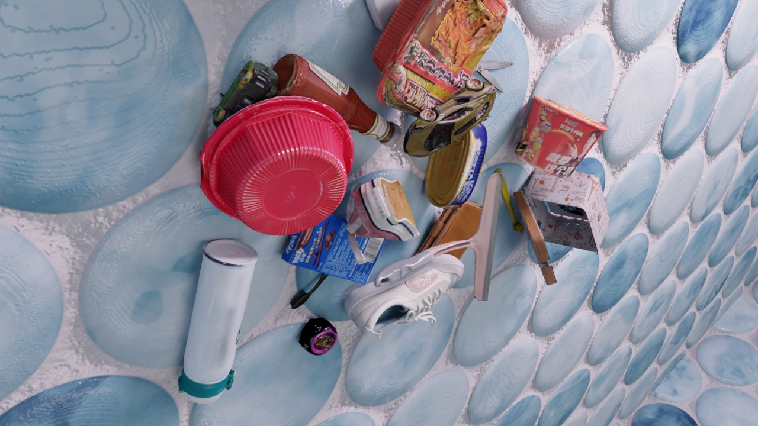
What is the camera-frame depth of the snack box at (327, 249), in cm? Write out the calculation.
Edge pixels: (290, 235), (371, 271)
Actual size across the view ≈ 13.1 cm
Size in pixels = sqrt((371 - 290)^2 + (271 - 235)^2) = 89 px
Focal length ≈ 540 px
Depth = focal length * actual size / size in pixels = 540 * 13.1 / 89 = 79.5 cm
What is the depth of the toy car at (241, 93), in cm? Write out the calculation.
Edge pixels: (264, 63), (217, 127)
Actual size across the view ≈ 8.9 cm
Size in pixels = sqrt((264 - 217)^2 + (127 - 63)^2) = 79 px
Depth = focal length * actual size / size in pixels = 540 * 8.9 / 79 = 60.8 cm
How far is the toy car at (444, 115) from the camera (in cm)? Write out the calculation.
Edge pixels: (403, 150), (495, 88)
Actual size across the view ≈ 15.2 cm
Size in pixels = sqrt((495 - 403)^2 + (150 - 88)^2) = 111 px
Depth = focal length * actual size / size in pixels = 540 * 15.2 / 111 = 73.9 cm
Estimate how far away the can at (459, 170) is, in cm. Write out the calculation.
Edge pixels: (480, 123), (457, 204)
Actual size across the view ≈ 13.5 cm
Size in pixels = sqrt((480 - 457)^2 + (204 - 123)^2) = 84 px
Depth = focal length * actual size / size in pixels = 540 * 13.5 / 84 = 86.8 cm
